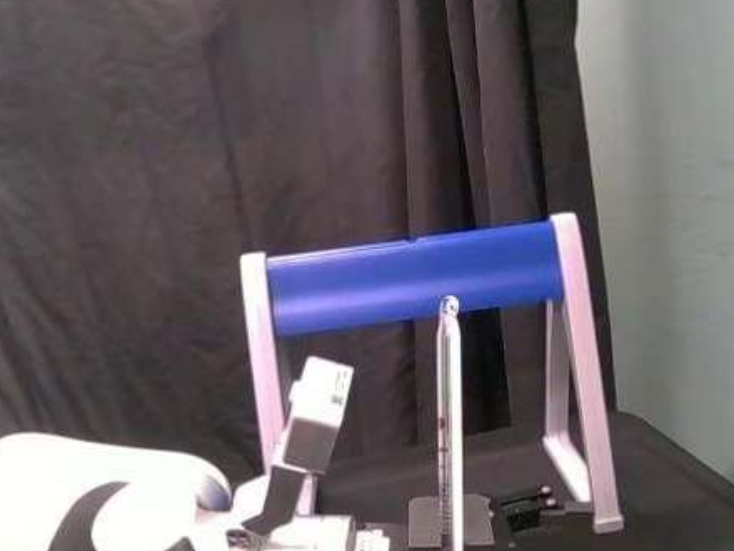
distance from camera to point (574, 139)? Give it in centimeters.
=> Looks like 89.1 cm.
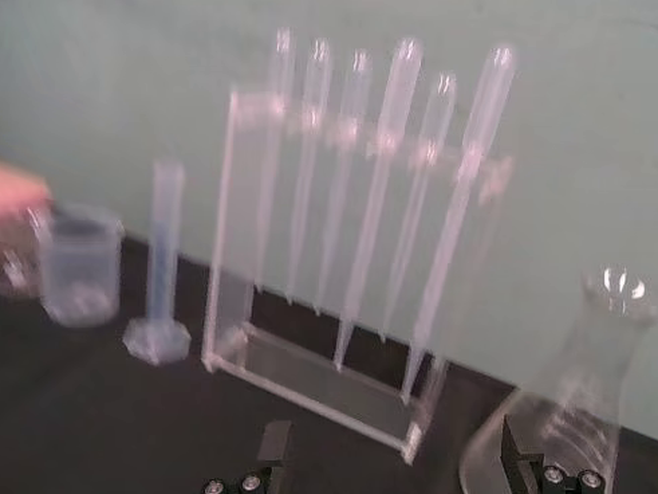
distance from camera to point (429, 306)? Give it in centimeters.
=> Looks like 30.2 cm.
